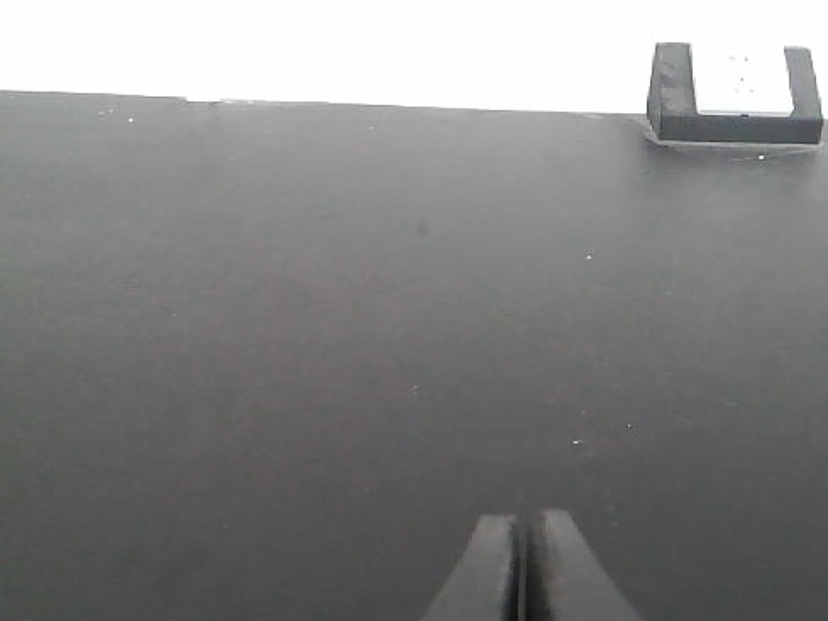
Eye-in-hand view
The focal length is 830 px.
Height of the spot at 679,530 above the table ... 0.0 in
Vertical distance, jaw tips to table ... 5.3 in
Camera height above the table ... 8.8 in
